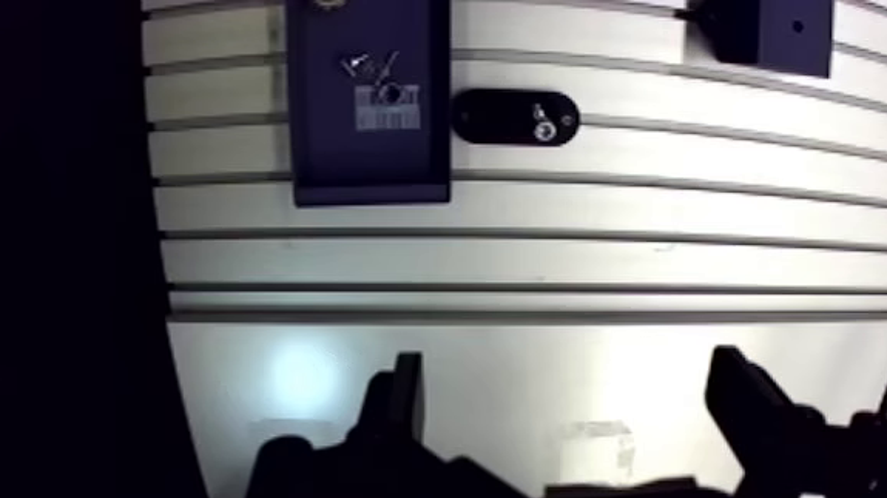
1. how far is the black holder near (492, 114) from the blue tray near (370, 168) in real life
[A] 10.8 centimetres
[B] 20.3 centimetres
[A] 10.8 centimetres
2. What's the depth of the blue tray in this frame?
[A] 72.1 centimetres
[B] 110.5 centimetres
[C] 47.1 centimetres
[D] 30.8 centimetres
[C] 47.1 centimetres
